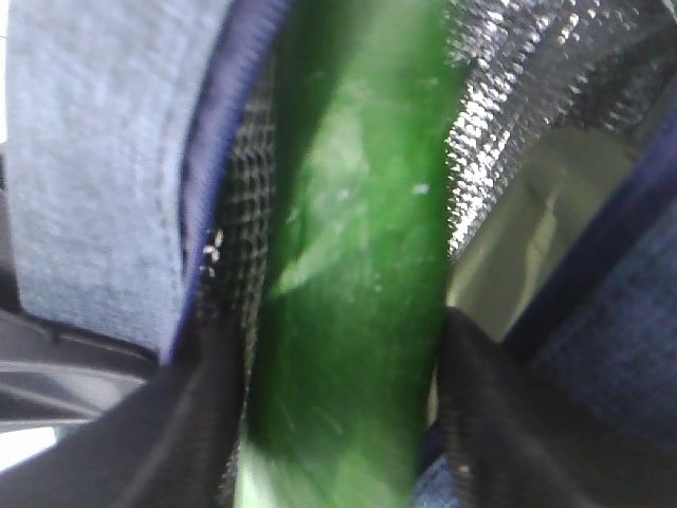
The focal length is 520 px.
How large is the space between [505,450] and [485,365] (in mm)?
18

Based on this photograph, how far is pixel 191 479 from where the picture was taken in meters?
0.083

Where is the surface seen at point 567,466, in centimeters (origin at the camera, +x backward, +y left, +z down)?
(-6.2, -2.7, 2.8)

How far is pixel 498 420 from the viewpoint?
77 mm

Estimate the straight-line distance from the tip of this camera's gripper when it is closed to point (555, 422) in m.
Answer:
0.057

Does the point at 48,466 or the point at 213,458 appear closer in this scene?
the point at 48,466

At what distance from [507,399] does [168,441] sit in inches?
1.97

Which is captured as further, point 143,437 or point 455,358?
point 455,358

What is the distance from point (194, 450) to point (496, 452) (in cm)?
4.7

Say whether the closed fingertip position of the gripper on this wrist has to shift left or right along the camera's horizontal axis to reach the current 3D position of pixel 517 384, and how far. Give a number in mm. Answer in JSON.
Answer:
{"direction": "right", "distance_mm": 30}

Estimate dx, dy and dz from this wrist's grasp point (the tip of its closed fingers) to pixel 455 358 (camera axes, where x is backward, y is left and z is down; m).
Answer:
(0.022, -0.023, -0.002)

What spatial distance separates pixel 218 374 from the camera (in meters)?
0.096

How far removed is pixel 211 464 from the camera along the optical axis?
9.5 centimetres

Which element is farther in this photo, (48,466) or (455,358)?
(455,358)

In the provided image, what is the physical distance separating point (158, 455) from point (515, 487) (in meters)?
0.047

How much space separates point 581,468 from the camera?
0.062m

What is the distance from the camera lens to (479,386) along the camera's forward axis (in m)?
0.087

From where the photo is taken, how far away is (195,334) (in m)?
0.102

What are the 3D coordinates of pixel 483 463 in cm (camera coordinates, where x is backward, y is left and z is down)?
(-8.4, -2.3, 3.7)

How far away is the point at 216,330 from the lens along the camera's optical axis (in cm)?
10.3

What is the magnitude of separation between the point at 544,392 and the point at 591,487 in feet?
0.084

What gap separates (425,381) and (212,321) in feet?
0.148

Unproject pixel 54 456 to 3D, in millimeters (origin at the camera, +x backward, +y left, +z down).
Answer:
(-66, 36, 28)

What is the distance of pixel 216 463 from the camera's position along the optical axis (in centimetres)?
9.8
